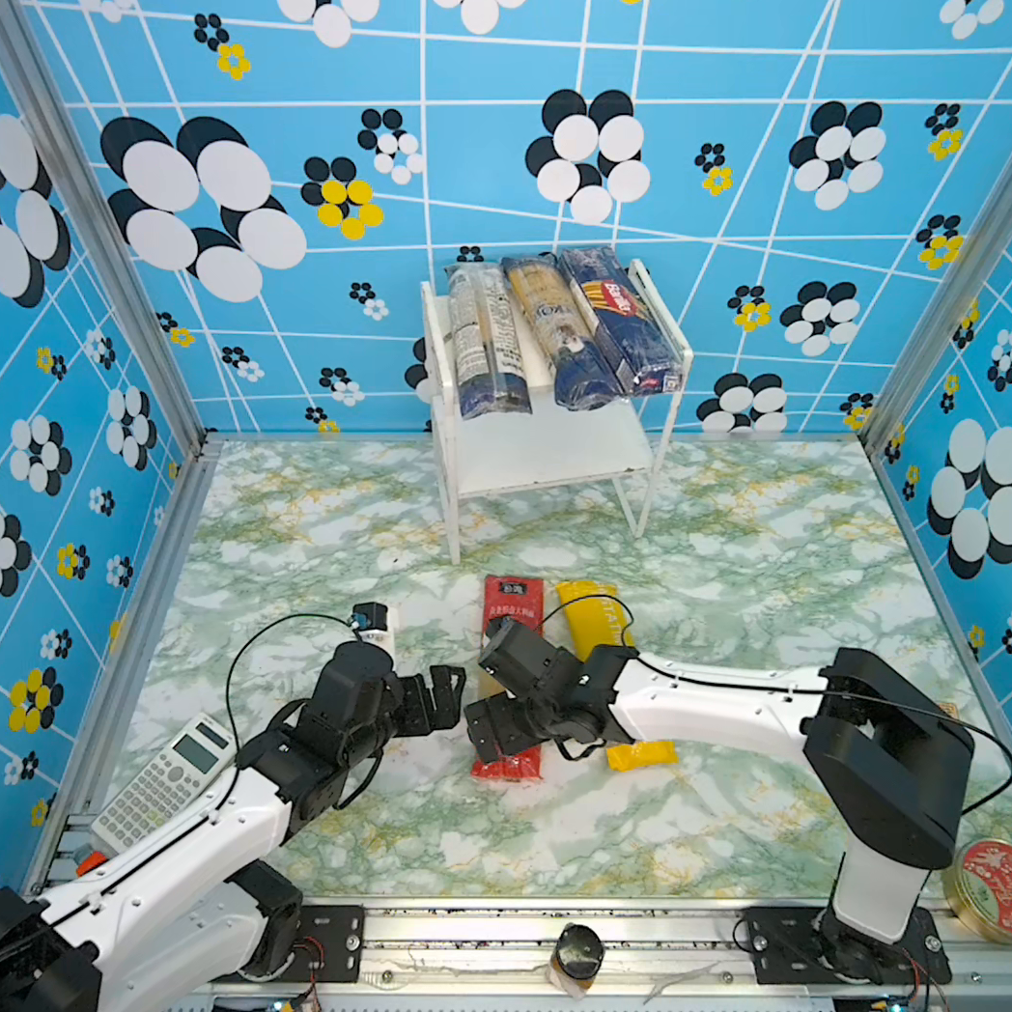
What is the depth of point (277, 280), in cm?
104.1
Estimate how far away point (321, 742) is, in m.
0.646
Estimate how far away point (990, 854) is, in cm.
77.2
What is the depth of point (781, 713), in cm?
50.3
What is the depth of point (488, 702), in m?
0.790
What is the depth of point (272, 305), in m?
1.072
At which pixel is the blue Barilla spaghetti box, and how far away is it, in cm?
(621, 312), 83.1 cm
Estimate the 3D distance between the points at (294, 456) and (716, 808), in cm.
82.5
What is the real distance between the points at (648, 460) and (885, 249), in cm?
45.2
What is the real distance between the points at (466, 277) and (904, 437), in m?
0.803
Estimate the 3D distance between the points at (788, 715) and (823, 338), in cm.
80.5
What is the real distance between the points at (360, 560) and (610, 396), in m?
0.486
